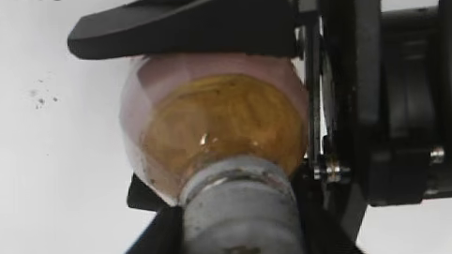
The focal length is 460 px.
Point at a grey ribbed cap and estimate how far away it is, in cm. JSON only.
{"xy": [242, 242], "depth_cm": 10.2}
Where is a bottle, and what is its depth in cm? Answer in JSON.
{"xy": [222, 124], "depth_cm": 12.4}
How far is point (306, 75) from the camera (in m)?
0.147
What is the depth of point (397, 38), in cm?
12.1
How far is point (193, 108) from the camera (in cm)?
12.6
